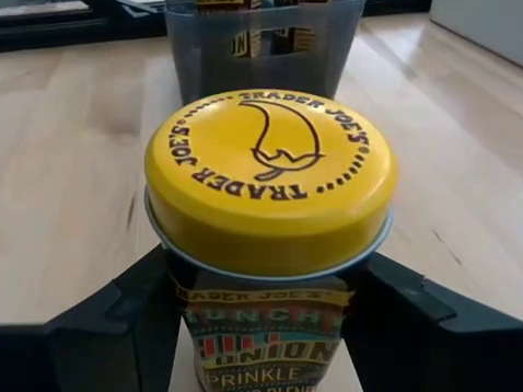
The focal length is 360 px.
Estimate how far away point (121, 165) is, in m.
0.242
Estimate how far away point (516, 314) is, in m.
0.152
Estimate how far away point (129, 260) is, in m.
0.184
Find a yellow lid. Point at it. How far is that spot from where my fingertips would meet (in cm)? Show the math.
Where the fingertips would meet: pixel (249, 256), depth ≈ 10.9 cm
Yellow lid: pixel (270, 163), depth ≈ 6.1 cm
Forward = object depth - fingertip depth = 6.1 - 10.9 = -4.8 cm
Right of the fingertips ≈ -0.1 cm
Down from the fingertips ≈ -2.4 cm
Straight-line distance = √(forward² + right² + down²) = √((-4.8)² + (-0.1)² + (-2.4)²) = 5.4 cm
